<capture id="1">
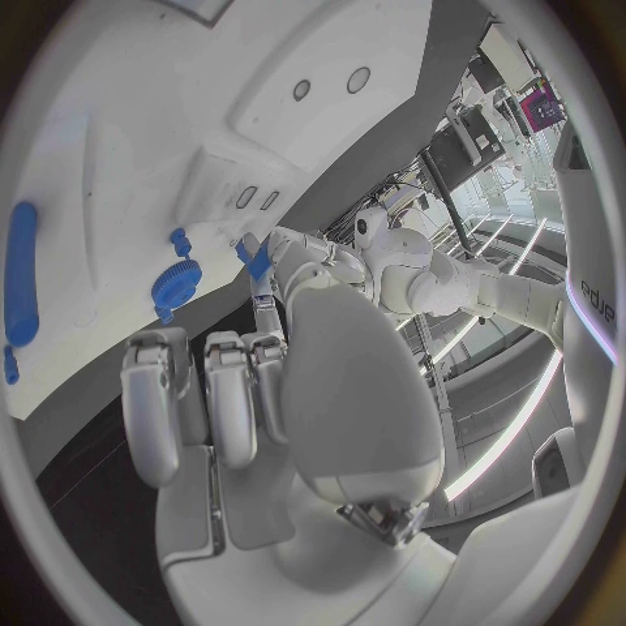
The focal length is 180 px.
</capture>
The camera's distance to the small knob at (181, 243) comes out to 11.7 cm.
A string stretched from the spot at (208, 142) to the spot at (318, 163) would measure 13.3 cm.
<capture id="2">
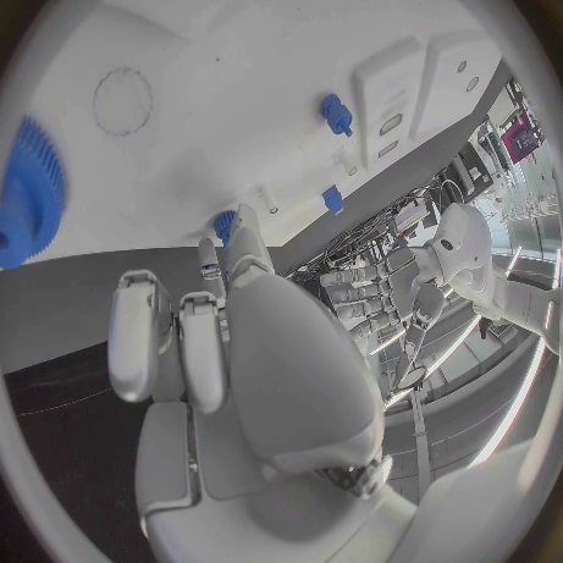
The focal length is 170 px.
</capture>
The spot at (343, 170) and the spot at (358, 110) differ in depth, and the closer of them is the spot at (358, 110).
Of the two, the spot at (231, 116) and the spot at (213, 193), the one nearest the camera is the spot at (231, 116).
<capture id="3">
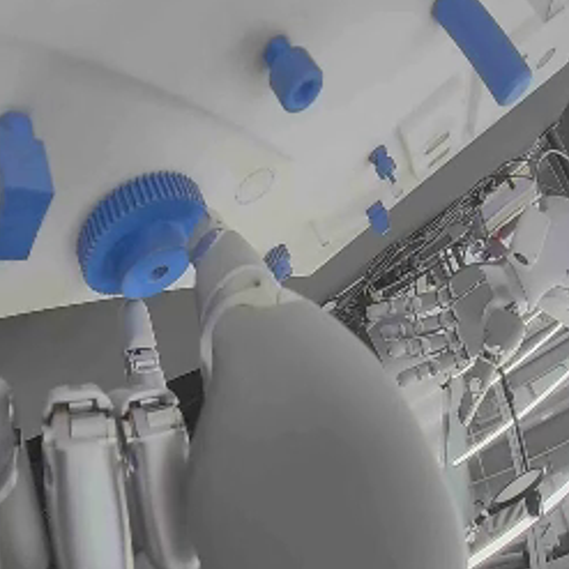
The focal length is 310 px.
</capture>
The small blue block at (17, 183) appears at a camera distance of 4.8 cm.
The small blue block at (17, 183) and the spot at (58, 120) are 2.9 cm apart.
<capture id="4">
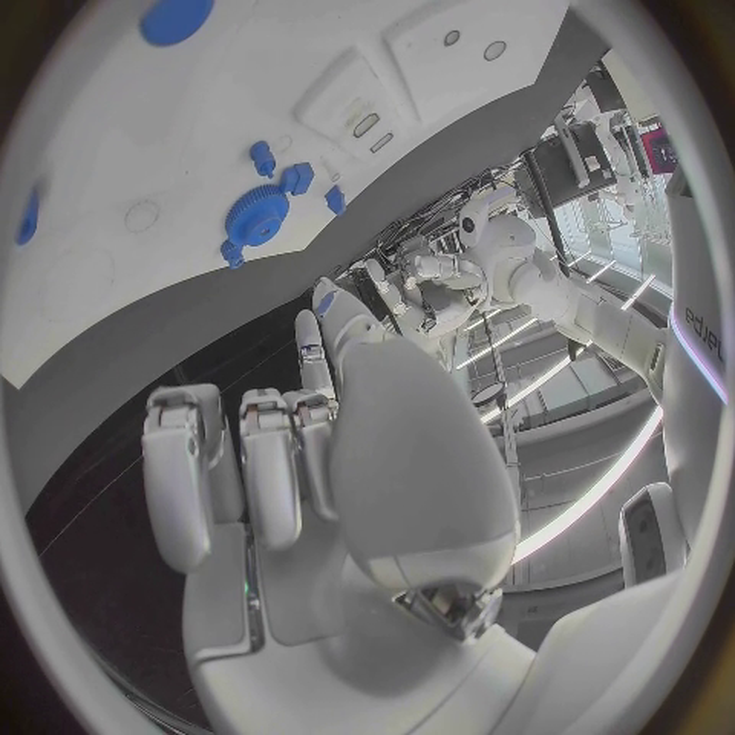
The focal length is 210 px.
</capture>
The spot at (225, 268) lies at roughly 21.6 cm from the camera.
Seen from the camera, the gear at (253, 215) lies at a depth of 14.2 cm.
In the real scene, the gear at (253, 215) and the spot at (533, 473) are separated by 366.1 cm, point to point.
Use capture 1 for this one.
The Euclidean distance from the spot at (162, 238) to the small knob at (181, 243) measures 1.7 cm.
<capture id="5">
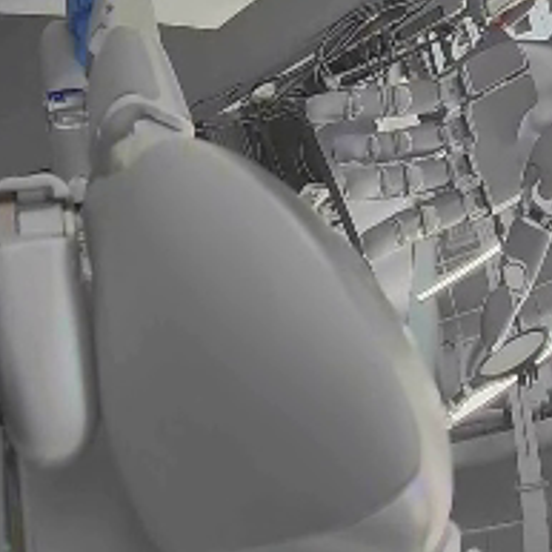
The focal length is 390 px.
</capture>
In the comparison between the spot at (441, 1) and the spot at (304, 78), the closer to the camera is the spot at (441, 1).
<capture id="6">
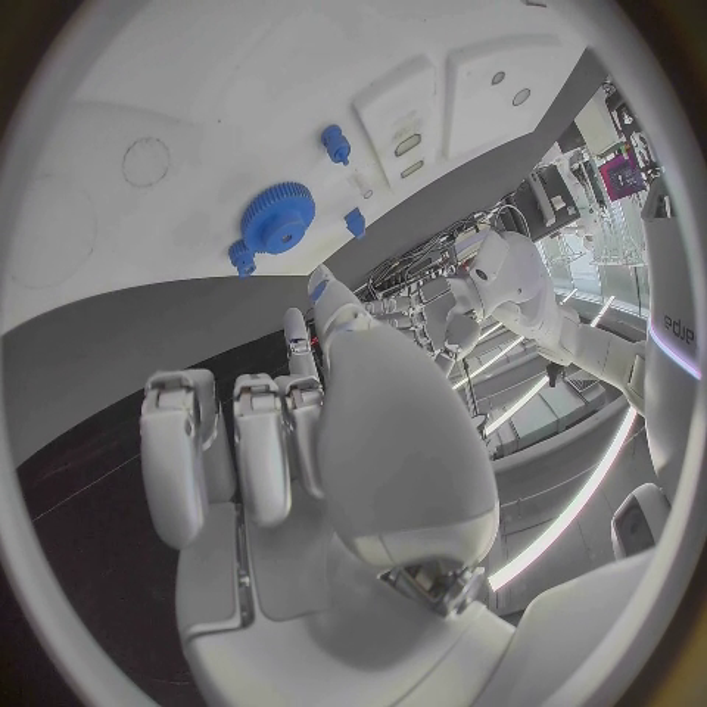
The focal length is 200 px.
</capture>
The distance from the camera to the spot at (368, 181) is 16.1 cm.
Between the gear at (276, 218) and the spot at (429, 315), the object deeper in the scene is the spot at (429, 315).
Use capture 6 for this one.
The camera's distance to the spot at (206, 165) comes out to 6.9 cm.
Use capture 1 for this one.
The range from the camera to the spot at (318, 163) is 17.2 cm.
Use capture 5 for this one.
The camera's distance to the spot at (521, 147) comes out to 21.5 cm.
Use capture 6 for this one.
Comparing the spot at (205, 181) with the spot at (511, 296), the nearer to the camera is the spot at (205, 181).
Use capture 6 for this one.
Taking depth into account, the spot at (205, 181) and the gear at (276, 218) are 5.5 cm apart.
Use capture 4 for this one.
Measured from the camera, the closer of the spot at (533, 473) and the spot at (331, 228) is the spot at (331, 228).
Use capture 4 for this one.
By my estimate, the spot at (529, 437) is 261.7 cm from the camera.
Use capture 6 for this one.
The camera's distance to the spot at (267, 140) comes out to 7.9 cm.
